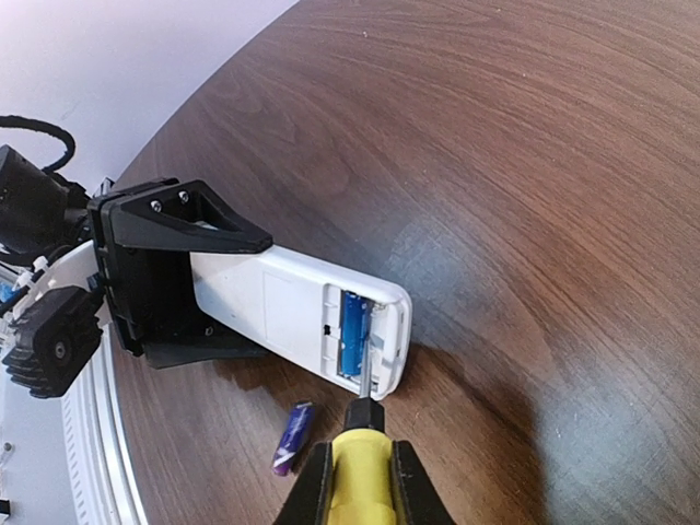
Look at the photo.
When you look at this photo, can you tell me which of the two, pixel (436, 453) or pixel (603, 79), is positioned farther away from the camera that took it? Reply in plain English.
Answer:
That would be pixel (603, 79).
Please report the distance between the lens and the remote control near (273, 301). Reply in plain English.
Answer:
About 6.6 inches.
